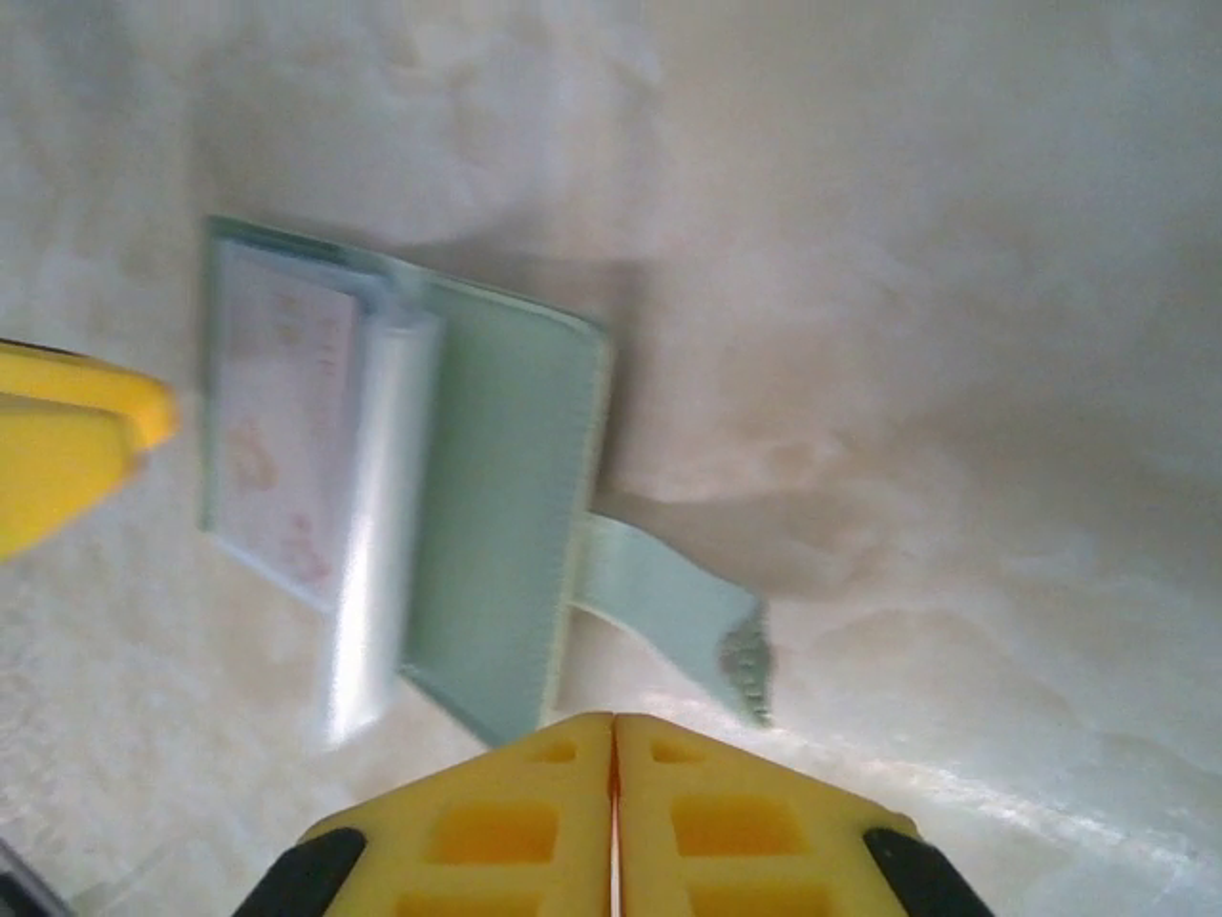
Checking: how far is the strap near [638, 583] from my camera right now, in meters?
0.16
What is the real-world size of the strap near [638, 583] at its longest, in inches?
2
